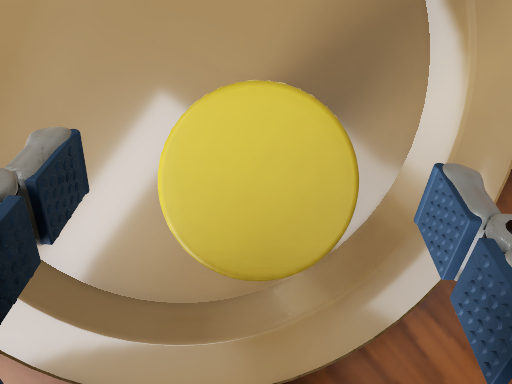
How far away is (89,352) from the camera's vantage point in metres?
0.233

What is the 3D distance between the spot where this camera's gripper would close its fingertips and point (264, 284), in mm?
119

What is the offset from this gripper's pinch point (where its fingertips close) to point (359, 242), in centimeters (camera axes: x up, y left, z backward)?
(-3.3, -5.6, -10.0)

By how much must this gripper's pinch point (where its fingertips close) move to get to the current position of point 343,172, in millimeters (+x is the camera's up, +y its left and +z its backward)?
(-2, -14, 70)

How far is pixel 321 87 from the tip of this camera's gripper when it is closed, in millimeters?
114

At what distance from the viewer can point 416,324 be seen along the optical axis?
25.4 cm

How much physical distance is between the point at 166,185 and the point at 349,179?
2.9 centimetres

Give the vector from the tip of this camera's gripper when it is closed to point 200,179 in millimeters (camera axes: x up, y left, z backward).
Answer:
(-3, 9, 70)

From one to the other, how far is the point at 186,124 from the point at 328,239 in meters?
0.029

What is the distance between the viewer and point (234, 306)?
0.797 ft

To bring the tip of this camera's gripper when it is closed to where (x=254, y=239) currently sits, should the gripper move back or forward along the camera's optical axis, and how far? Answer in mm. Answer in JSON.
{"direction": "back", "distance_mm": 69}

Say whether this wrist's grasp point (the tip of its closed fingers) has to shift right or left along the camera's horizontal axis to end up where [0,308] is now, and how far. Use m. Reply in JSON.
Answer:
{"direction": "left", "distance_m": 0.056}

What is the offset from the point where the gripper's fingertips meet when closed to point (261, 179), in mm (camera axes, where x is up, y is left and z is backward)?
(-3, -1, 70)

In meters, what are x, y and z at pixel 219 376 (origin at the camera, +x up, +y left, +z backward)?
(-0.097, 0.019, -0.234)

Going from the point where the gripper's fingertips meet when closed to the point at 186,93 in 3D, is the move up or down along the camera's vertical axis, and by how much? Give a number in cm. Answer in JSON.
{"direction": "up", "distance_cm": 4.7}

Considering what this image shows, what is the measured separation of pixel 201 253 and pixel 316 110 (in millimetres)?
29

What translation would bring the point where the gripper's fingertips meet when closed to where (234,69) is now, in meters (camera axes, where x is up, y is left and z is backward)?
(0.059, 0.011, -0.095)

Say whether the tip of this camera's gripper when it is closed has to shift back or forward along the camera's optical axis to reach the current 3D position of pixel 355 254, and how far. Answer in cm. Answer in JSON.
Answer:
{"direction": "forward", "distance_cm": 9.9}

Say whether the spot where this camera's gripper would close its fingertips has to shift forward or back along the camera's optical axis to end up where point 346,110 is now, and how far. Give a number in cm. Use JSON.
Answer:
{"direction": "forward", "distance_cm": 9.7}

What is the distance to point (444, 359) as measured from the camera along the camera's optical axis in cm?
25.6
